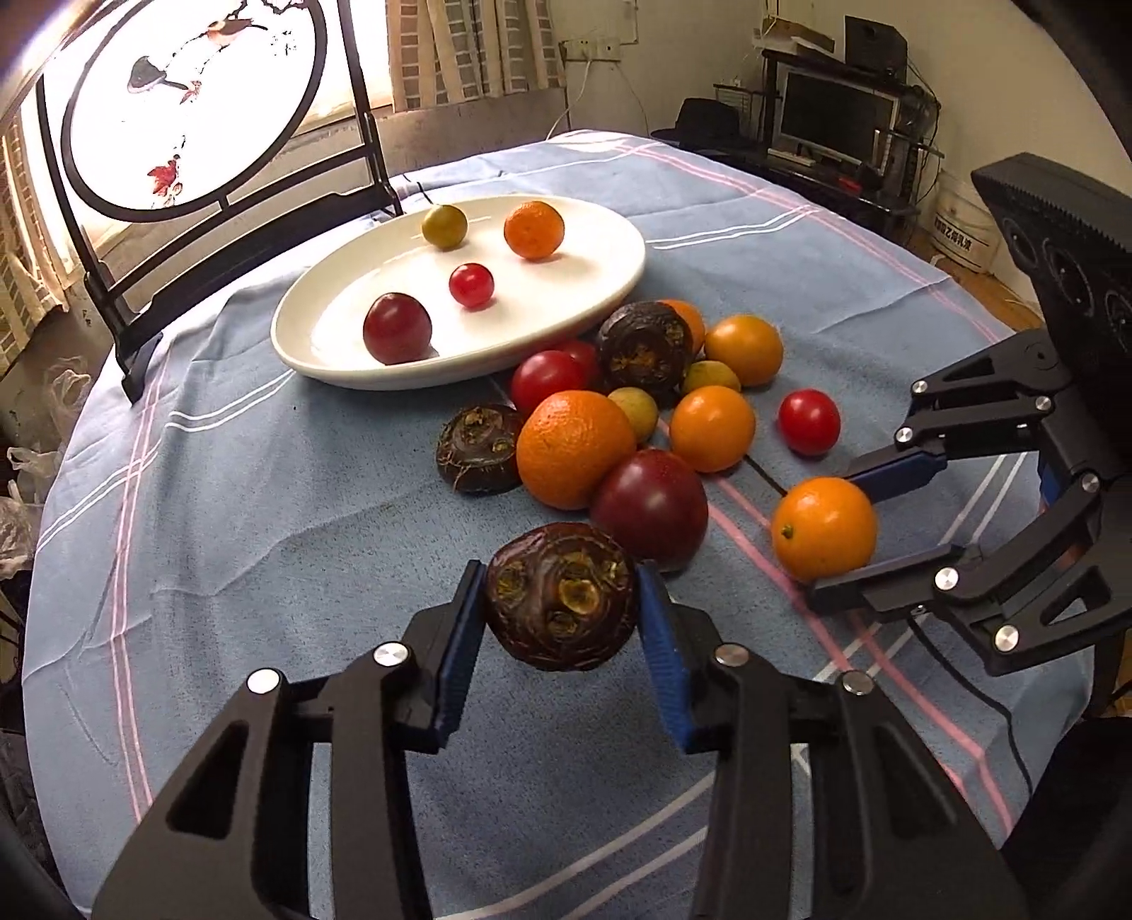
> Express, in the camera's frame, the shift needed to bring the dark brown wrinkled fruit @ column 559, row 586 to the location of the white plate @ column 544, row 301: left/right, up/down, forward/back.
[A] left: 10 mm; down: 132 mm; forward: 155 mm
[B] left: 10 mm; up: 132 mm; forward: 155 mm
[B] left: 10 mm; up: 132 mm; forward: 155 mm
> In the robot's view, is the dark brown wrinkled fruit @ column 559, row 586 wider than 20 mm?
[A] No
[B] Yes
[B] Yes
> To bring the red tomato @ column 807, row 417 to the dark brown wrinkled fruit @ column 559, row 586, should the robot move it toward the left or the right side of the image?
[A] left
[B] right
[A] left
> From the red tomato @ column 807, row 417, which vertical direction in the image leads to the dark brown wrinkled fruit @ column 559, row 586? Pick up or down.
[A] down
[B] up
[A] down
> Would a robot that picked up the dark brown wrinkled fruit @ column 559, row 586 and carried it to the red tomato @ column 807, row 417 need to move it farther from the camera or closer to the camera?
[A] farther
[B] closer
[A] farther
